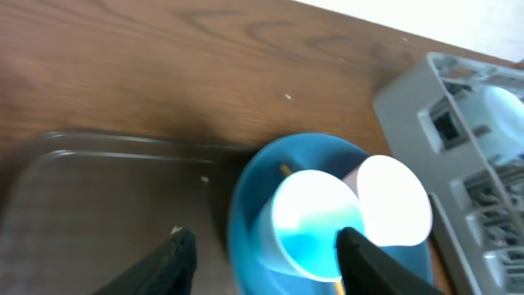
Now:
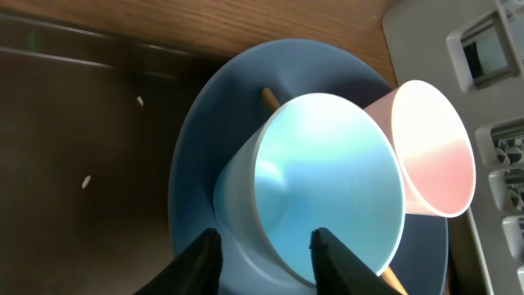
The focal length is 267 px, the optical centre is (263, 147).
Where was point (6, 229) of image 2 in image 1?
[136, 260]
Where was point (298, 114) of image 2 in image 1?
[300, 184]
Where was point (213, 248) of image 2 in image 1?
on the gripper
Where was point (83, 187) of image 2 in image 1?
[171, 233]
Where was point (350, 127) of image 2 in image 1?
[331, 190]
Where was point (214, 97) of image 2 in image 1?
[251, 175]
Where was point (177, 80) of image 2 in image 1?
[225, 164]
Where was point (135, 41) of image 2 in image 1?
[200, 141]
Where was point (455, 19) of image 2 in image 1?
[420, 101]
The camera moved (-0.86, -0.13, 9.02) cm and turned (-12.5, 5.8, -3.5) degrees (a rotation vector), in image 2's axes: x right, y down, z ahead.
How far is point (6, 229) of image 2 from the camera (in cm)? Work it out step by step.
In image 1: (136, 260)
Lens distortion: small
Corrected for the turn = (136, 260) rotated by (12.5, -5.8, 3.5) degrees = (105, 192)
Disparity in x = 105 - 6 = 99 px
Pixels from centre = 105 - 263 = -158 px
Depth = (focal length * move right - pixels from centre * move ahead) / disparity = (267 * (-0.86) - (-158) * 9.02) / 99 = (-229.62 - (-1425.16)) / 99 = 1195.54 / 99 = 12.1 cm
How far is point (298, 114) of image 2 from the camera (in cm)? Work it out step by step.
In image 1: (300, 184)
Lens distortion: small
Corrected for the turn = (300, 184) rotated by (12.5, -5.8, 3.5) degrees = (272, 127)
Disparity in x = 272 - 298 = -26 px
Pixels from centre = 272 - 263 = 9 px
Depth = (focal length * move right - pixels from centre * move ahead) / disparity = (267 * (-0.86) - 9 * 9.02) / (-26) = (-229.62 - 81.18) / (-26) = -310.8 / (-26) = 12.0 cm
